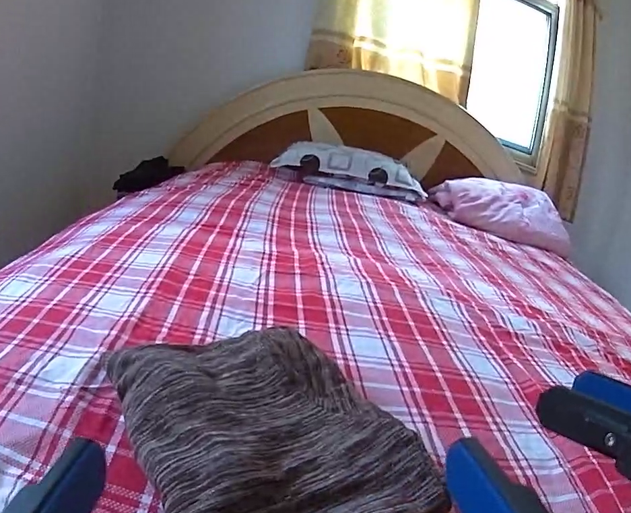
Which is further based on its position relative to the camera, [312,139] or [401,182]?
[312,139]

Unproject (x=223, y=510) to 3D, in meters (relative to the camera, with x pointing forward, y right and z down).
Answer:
(0.213, -0.054, 0.155)

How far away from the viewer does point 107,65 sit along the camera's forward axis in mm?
1833

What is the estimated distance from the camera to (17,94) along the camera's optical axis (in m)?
1.23

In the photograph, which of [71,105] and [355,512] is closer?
[355,512]

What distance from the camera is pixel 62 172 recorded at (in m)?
1.70

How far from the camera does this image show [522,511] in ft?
0.23

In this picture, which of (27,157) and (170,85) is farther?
(170,85)

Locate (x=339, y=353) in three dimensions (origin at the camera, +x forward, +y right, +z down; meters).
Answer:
(0.488, 0.029, 0.116)

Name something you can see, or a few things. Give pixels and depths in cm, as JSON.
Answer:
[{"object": "bed", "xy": [419, 296], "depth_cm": 68.6}, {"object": "knit garment", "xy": [272, 451], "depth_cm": 28.1}, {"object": "headboard", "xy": [339, 100], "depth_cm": 186.3}]

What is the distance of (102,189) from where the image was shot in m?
2.02

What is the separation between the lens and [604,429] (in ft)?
0.39

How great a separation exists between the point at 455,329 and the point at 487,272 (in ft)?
1.38

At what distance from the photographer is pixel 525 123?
78.13 inches

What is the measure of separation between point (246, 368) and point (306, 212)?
0.84 m

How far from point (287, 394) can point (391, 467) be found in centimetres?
11.2

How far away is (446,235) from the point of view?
1.25m

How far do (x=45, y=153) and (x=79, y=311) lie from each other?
1505 mm
